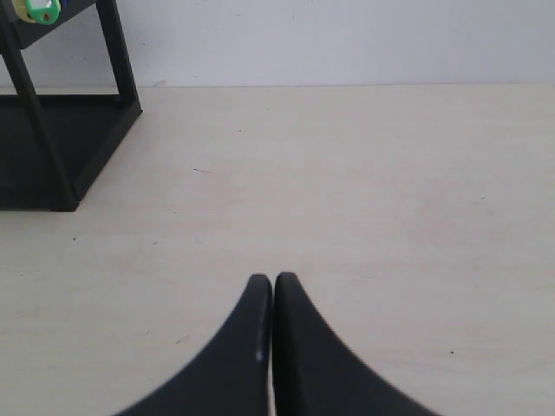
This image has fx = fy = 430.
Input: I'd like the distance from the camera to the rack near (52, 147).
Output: 0.398 m.
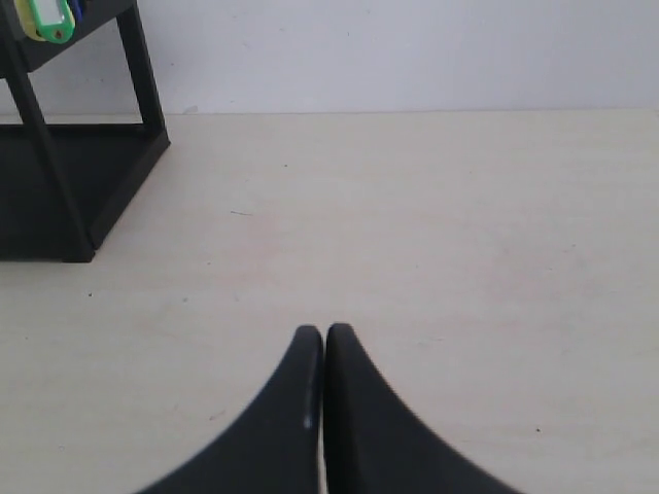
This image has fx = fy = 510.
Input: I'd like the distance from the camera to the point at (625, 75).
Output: 0.622 m.
